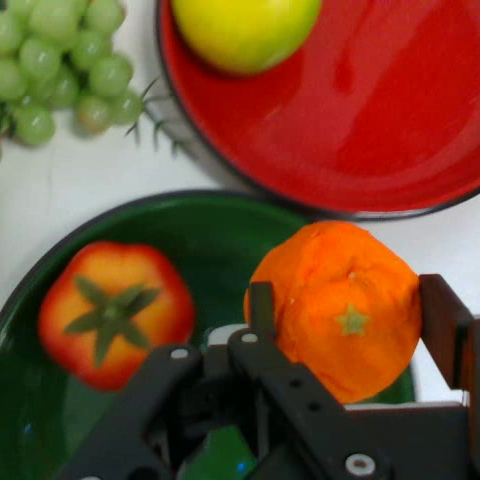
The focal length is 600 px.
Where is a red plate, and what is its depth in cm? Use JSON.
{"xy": [407, 104], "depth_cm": 37.5}
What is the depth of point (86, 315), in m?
0.288
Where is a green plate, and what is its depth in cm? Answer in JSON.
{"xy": [34, 414], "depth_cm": 31.3}
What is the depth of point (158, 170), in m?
0.355
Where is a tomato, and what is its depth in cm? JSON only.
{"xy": [119, 302], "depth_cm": 29.0}
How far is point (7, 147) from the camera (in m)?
0.351
